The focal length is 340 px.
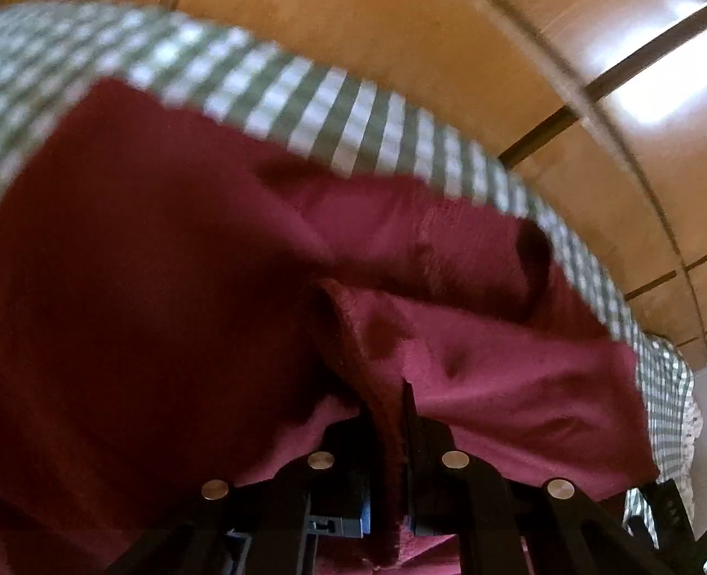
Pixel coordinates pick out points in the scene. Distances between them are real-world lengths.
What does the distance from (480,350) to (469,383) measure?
20 millimetres

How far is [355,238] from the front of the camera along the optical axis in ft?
0.570

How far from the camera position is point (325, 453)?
79 mm

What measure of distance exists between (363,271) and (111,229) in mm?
119

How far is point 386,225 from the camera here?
18.6cm

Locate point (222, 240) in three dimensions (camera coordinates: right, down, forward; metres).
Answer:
(-0.052, -0.019, 0.126)

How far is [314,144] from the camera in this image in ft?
0.641

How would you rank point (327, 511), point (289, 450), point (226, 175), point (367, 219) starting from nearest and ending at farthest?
point (327, 511) → point (289, 450) → point (226, 175) → point (367, 219)

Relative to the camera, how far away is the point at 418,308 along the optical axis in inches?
6.41

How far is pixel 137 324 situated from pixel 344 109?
203mm

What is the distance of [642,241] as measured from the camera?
0.356 meters

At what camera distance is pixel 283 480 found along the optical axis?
69 mm

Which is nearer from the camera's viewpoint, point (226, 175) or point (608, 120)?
point (226, 175)

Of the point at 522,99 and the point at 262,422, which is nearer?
the point at 262,422

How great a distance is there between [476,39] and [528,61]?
5.1cm

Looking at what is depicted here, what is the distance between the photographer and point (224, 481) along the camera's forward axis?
6.9 cm

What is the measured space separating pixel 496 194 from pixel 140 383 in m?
0.295

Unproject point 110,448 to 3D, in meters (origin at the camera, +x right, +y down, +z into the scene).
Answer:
(-0.086, 0.052, 0.086)

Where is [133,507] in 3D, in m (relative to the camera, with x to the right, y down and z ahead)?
(-0.078, 0.071, 0.080)

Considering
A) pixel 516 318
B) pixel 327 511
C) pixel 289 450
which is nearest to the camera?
pixel 327 511

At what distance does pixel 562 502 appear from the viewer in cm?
5.3

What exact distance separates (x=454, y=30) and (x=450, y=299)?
0.226 meters
